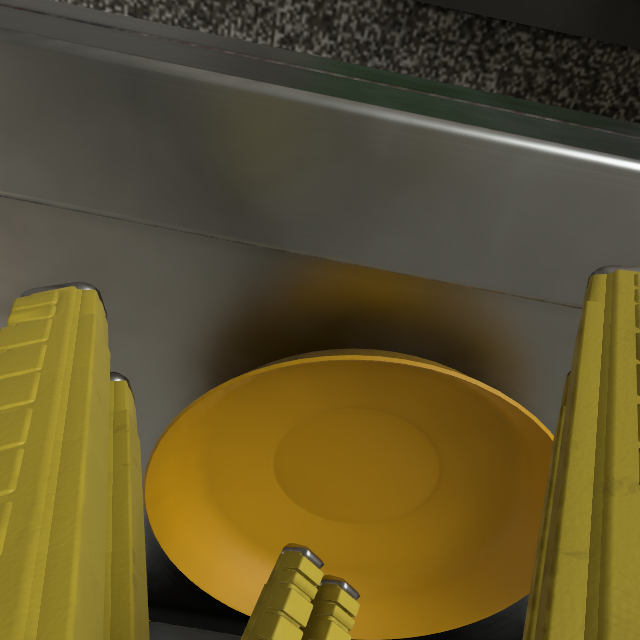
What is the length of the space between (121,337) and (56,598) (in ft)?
0.978

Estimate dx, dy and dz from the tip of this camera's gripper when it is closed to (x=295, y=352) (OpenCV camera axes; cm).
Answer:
(-2.1, 1.5, 19.7)

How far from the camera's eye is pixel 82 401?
9.8cm

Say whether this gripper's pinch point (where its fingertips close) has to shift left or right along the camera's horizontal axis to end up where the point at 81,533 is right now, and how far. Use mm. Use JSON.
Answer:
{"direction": "left", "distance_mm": 38}

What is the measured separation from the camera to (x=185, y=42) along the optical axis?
0.838ft

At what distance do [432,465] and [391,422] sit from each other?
0.051m

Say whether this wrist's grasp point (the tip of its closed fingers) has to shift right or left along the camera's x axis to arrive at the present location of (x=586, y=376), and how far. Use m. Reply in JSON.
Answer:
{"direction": "right", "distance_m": 0.042}

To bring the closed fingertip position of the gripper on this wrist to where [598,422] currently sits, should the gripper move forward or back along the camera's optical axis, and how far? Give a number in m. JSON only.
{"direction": "back", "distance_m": 0.063}

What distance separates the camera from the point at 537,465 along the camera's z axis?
0.339 meters

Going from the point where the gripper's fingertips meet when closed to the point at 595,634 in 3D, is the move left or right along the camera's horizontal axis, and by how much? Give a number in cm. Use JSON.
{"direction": "right", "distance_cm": 2.5}

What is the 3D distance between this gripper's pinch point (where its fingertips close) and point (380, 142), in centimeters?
10.2

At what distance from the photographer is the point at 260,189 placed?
0.736 ft

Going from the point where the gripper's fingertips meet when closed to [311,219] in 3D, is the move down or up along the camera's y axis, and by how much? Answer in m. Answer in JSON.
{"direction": "up", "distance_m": 0.050}

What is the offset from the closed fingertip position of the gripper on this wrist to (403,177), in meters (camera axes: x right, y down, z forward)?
(0.029, -0.065, 0.071)

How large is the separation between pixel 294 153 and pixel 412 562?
0.347 m

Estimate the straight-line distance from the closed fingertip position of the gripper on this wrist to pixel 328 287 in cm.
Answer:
17.1

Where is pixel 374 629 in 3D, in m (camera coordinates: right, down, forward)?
(0.043, 0.247, 0.422)

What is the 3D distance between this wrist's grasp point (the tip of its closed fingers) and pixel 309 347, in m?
0.194

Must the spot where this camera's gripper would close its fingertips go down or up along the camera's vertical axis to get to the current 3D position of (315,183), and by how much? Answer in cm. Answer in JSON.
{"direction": "up", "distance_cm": 6.3}

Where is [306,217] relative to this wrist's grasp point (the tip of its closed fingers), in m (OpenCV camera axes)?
(-0.011, -0.051, 0.083)
